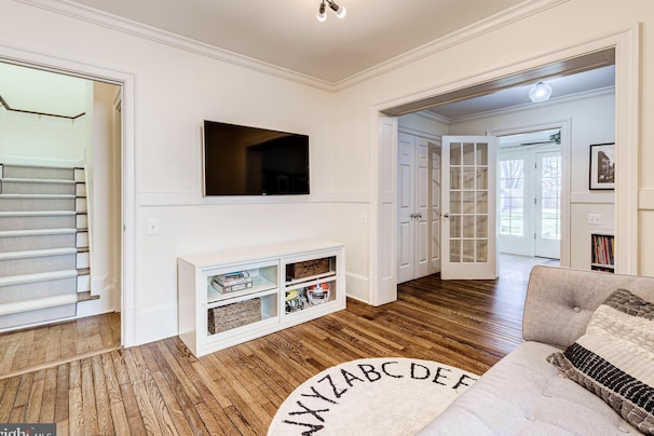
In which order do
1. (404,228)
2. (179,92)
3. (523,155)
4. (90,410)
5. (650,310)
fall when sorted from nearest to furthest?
(650,310) → (90,410) → (179,92) → (404,228) → (523,155)

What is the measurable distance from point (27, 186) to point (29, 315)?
156 centimetres

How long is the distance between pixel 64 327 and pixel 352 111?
136 inches

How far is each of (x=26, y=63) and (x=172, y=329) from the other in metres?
2.14

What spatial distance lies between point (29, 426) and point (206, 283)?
1.14m

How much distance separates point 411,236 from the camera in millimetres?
4454

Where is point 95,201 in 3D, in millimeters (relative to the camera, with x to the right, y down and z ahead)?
(-2290, -165, 3151)

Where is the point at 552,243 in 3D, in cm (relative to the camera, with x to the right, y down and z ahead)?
(426, 48, 605)

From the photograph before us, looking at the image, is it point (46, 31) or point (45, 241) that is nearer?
point (46, 31)

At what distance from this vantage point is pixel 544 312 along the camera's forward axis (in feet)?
5.10

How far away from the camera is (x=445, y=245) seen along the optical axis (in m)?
4.57

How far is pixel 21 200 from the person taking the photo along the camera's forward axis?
333cm

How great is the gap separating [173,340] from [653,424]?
280 cm

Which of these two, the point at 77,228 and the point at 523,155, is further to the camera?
the point at 523,155

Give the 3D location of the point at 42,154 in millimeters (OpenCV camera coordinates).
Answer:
(-3795, -842, 4251)

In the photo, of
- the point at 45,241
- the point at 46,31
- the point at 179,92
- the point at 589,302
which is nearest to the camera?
the point at 589,302

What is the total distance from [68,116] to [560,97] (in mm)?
6565

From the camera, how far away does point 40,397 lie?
185 cm

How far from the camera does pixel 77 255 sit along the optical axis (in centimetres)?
321

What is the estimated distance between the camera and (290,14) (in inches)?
90.9

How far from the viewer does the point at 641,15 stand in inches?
70.7

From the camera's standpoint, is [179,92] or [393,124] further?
[393,124]

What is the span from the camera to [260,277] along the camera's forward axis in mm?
2960
